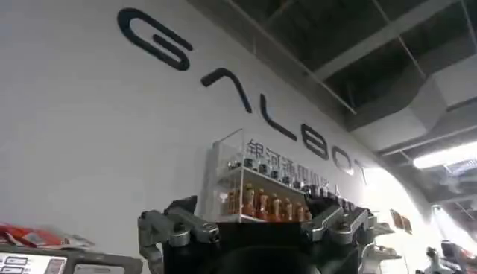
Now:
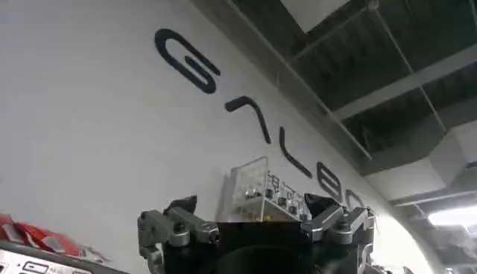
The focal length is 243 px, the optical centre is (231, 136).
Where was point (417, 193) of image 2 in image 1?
[401, 141]
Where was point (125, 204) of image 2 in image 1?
[109, 191]
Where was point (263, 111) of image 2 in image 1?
[241, 81]
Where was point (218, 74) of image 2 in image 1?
[190, 49]
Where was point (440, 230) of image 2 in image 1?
[424, 172]
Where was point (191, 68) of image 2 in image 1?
[161, 47]
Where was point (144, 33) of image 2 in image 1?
[106, 16]
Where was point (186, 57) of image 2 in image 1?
[154, 36]
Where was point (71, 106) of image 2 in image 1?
[36, 102]
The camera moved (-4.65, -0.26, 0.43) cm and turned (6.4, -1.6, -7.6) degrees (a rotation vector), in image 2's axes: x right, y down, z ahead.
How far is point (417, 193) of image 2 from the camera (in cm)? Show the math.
Same point in image 1: (401, 141)
Lens distortion: small
Corrected for the turn = (401, 141) rotated by (-6.4, 1.6, 7.6) degrees = (410, 192)
Disparity in x = 410 - 417 = -7 px, too small to triangulate
Estimated depth ≈ 165.3 cm
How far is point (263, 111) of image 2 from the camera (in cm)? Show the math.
Same point in image 1: (241, 81)
Lens distortion: small
Corrected for the turn = (241, 81) rotated by (-6.4, 1.6, 7.6) degrees = (253, 111)
Disparity in x = 253 - 263 = -10 px
Pixels from centre = 253 - 231 = 22 px
Depth = (focal length * move right - pixels from centre * move ahead) / disparity = (243 * (-4.65) - 22 * 0.43) / (-10) = (-1129.95 - 9.46) / (-10) = -1139.41 / (-10) = 113.9 cm
